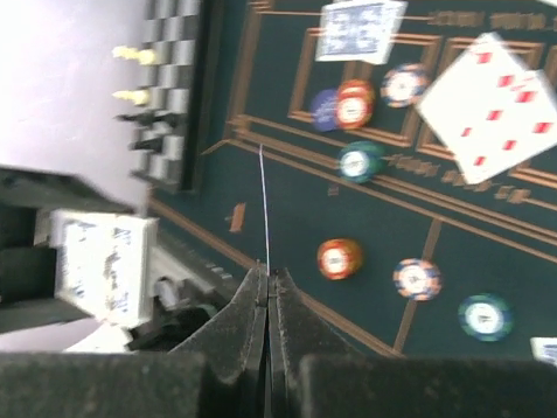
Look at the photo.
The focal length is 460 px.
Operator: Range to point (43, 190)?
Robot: 30.3 cm
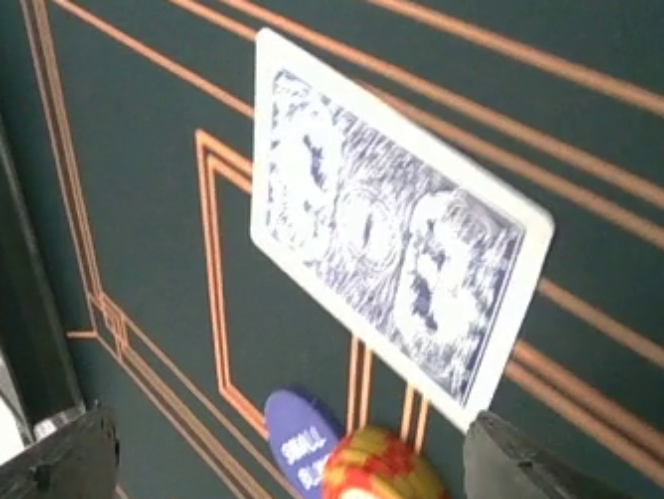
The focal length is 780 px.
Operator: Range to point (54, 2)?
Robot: 28.0 cm
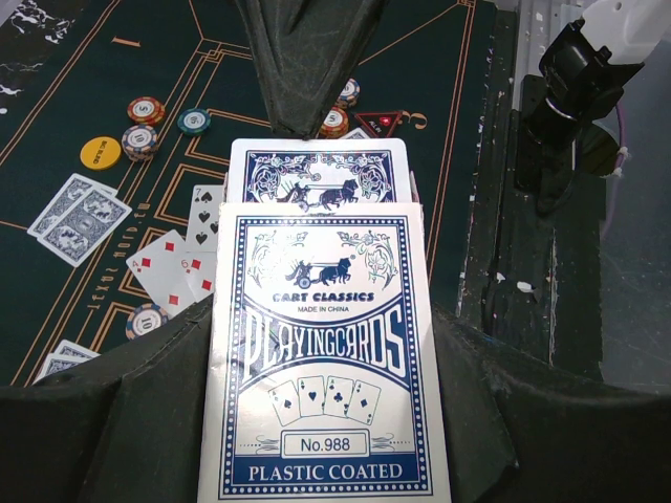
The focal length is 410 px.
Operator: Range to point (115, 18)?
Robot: 60.1 cm
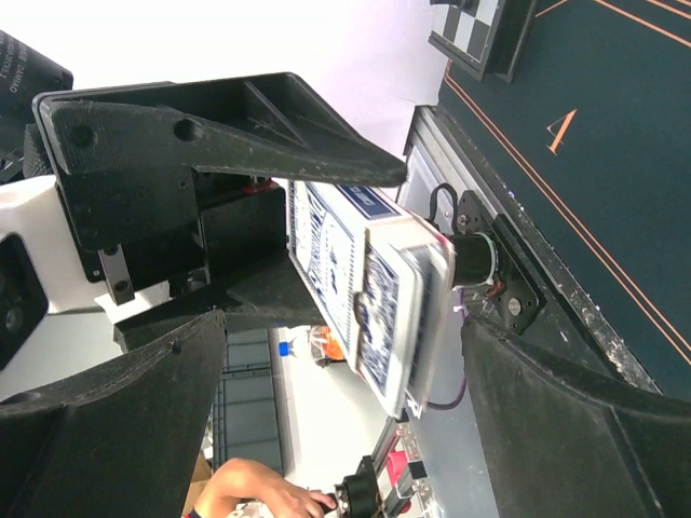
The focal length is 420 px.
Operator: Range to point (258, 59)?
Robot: 58.9 cm
